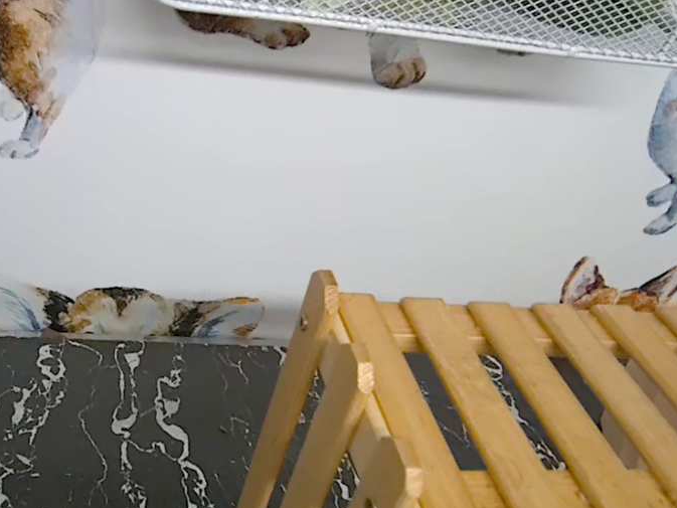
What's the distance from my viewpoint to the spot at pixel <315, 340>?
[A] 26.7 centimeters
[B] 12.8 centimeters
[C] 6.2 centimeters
[A]
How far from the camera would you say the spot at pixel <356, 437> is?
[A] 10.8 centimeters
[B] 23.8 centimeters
[B]
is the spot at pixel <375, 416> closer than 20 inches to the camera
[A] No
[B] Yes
[B]
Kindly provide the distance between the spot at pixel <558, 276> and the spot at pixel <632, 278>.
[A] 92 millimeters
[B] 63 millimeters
[A]
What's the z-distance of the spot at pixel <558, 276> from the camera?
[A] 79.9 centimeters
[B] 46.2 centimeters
[A]
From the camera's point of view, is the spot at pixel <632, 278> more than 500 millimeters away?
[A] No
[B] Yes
[B]
